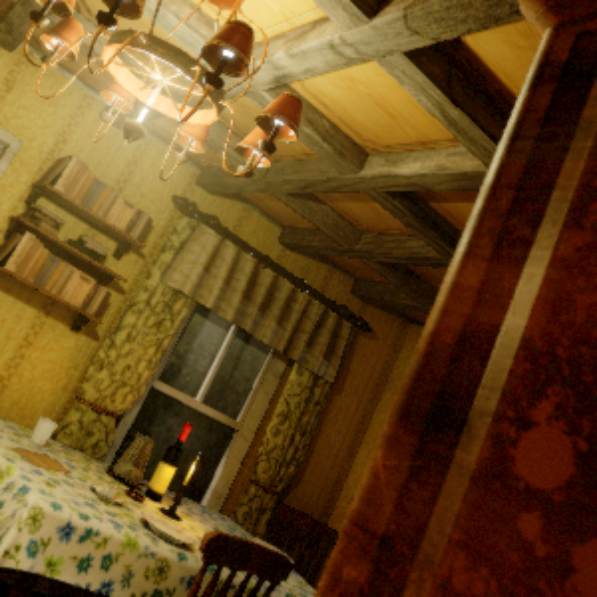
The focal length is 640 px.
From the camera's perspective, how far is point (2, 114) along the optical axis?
363 centimetres

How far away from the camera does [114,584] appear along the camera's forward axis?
2.96 m

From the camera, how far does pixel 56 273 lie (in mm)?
3744

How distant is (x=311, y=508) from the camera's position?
5.51 metres

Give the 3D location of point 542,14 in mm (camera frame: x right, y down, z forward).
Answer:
(298, -353, 780)

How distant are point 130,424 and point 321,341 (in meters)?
1.56

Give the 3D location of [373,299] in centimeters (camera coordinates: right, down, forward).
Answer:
(57, -3, 535)

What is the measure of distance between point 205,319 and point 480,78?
9.93ft

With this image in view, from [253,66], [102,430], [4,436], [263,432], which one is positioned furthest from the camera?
[263,432]

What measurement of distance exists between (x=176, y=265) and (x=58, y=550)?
1958 mm

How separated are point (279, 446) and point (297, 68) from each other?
3.30 meters

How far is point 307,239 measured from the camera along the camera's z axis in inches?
185

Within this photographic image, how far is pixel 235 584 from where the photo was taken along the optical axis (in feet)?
11.1

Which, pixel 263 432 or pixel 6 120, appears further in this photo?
pixel 263 432

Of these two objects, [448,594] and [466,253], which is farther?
[466,253]

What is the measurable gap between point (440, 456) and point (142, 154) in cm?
395

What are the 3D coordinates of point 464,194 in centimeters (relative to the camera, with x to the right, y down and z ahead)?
(77, -52, 310)

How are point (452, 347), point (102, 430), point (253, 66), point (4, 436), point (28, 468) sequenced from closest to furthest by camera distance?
point (452, 347) < point (253, 66) < point (28, 468) < point (4, 436) < point (102, 430)

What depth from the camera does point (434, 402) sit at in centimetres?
65

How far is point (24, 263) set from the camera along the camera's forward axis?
3634 millimetres

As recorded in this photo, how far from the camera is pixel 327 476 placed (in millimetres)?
5574

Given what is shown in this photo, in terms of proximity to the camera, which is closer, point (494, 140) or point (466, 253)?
point (466, 253)

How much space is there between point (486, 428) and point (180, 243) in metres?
3.84
